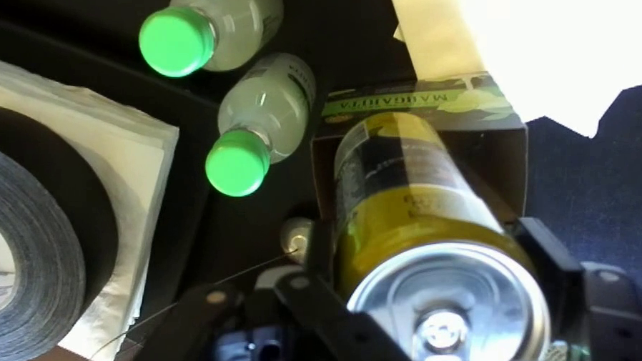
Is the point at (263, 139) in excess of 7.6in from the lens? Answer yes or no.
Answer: yes
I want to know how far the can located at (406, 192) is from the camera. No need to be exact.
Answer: The camera is 6in from the can located at (406, 192).
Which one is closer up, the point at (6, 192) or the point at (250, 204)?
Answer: The point at (6, 192), by the look of it.
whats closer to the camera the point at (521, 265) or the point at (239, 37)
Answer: The point at (521, 265), I think.
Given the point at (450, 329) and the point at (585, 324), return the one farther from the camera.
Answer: The point at (450, 329), by depth.
